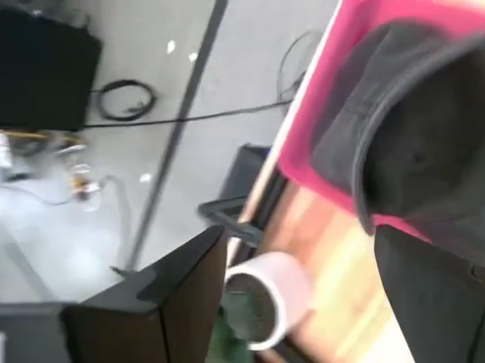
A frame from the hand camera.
How much farther forward along the approach axis is the pink bin @ [303, 143] than the fingertips? I need it in m. Tell me briefly.
Answer:
0.237 m in the pointing direction.
